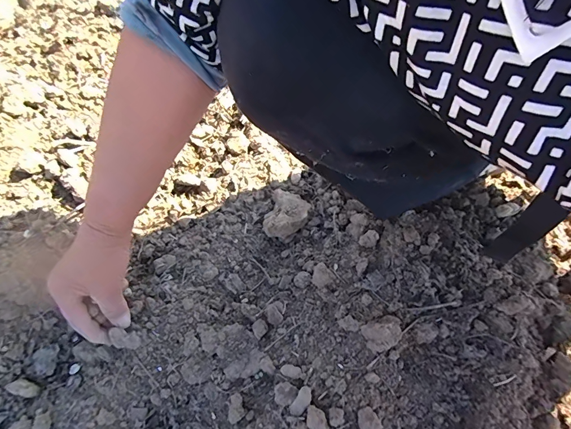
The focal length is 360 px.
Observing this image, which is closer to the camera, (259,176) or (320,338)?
(320,338)

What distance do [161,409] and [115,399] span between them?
50 mm

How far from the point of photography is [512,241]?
395mm

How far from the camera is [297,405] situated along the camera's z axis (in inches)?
14.63

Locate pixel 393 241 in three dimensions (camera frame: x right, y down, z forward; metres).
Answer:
(0.146, 0.037, 0.488)

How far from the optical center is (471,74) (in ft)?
0.54

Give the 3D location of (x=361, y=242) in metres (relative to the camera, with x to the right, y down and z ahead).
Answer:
(0.106, 0.039, 0.502)

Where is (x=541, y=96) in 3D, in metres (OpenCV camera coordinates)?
(0.106, -0.049, 0.150)

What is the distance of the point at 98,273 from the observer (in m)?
0.38

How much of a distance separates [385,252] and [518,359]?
18.9 cm

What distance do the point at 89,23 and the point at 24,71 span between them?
0.475 ft

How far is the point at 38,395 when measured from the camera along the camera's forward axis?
397mm

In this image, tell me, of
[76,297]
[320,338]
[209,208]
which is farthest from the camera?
[209,208]

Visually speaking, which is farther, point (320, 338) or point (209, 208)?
point (209, 208)

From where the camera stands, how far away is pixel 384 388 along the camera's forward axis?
15.64 inches

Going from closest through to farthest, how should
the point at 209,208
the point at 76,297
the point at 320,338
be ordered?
the point at 76,297 < the point at 320,338 < the point at 209,208

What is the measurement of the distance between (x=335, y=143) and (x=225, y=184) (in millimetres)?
343

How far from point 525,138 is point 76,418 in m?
0.46

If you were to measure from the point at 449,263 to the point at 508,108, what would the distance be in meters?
0.35

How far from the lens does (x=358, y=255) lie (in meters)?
0.49

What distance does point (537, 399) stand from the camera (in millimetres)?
398

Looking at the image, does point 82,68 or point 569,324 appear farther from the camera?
point 82,68

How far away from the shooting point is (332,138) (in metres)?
0.24
